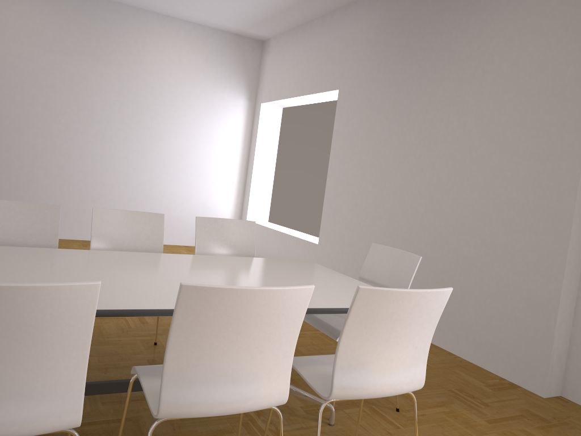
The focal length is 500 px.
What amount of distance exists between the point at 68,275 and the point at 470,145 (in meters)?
3.35

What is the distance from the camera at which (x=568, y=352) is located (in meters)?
3.57

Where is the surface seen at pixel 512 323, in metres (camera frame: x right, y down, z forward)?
(1.67, 0.87, 3.78)

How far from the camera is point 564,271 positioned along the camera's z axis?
3.46 m

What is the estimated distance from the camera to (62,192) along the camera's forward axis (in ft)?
23.7

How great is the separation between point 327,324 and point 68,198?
559 centimetres

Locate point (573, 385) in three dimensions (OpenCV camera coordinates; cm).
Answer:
(198, 125, 352)

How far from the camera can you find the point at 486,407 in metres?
3.21

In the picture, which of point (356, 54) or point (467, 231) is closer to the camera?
point (467, 231)

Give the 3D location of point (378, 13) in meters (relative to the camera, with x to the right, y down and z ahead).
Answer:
(0.98, -2.16, 5.61)

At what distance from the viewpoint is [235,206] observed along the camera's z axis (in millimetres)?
8472

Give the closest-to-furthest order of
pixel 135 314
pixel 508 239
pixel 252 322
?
1. pixel 252 322
2. pixel 135 314
3. pixel 508 239

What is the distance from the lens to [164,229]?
7.96m

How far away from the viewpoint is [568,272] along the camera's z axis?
3.47m

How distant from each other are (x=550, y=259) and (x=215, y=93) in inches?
232

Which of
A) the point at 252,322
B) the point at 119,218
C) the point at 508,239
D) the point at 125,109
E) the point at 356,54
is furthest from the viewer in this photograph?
the point at 125,109

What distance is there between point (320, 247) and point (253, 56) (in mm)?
3778

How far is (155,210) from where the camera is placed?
310 inches

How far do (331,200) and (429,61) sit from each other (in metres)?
2.03

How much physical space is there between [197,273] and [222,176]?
18.8ft

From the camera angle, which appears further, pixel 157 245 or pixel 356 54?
pixel 356 54

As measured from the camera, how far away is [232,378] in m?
1.69

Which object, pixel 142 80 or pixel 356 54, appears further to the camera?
pixel 142 80
